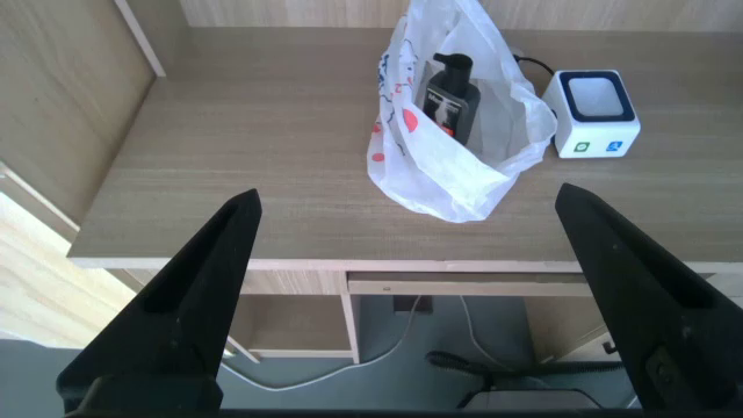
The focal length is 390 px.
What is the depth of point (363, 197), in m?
0.47
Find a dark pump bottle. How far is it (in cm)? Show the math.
Pixel: (451, 99)
Edge pixels: (426, 90), (478, 103)
Apparent size = √((478 - 426)² + (103 - 90)²) = 54 px
True size ≈ 6.2 cm
Depth = focal length × true size / apparent size = 390 × 6.2 / 54 = 44.8 cm
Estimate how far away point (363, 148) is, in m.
0.52
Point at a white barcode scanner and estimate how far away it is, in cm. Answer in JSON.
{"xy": [594, 113], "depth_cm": 48.4}
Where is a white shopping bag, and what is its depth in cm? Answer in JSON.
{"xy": [444, 167], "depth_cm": 40.8}
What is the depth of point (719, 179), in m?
0.50
